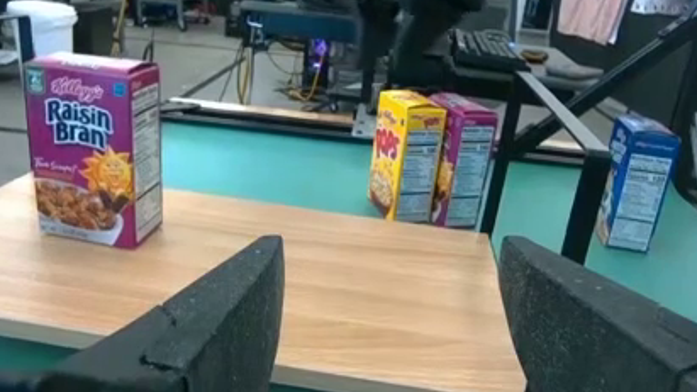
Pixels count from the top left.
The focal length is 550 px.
Tell me if the yellow box at column 409, row 116 is on the right or left side of the gripper as shown in the photo. right
Looking at the picture, would you say the yellow box at column 409, row 116 is left or right of the pink Raisin Bran box at column 92, row 92? right
Benchmarked against the pink Raisin Bran box at column 92, row 92, is the yellow box at column 409, row 116 farther or closer from the viewer's standpoint? farther
